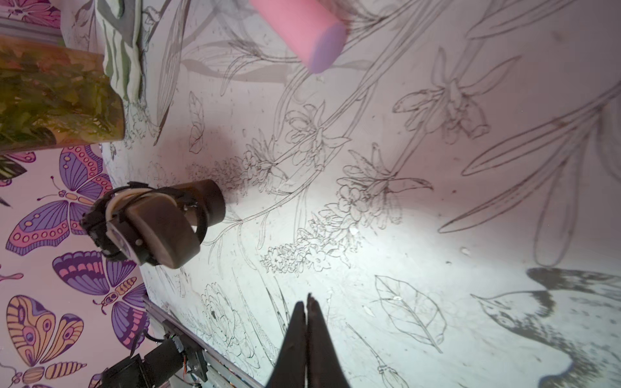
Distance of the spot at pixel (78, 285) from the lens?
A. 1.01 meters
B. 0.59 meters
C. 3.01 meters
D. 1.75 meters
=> B
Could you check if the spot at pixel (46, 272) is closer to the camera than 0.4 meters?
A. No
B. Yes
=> A
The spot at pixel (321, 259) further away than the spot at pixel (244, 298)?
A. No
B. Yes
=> A
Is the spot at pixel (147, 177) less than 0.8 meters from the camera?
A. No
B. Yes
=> B
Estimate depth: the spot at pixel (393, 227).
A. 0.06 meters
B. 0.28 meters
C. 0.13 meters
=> C
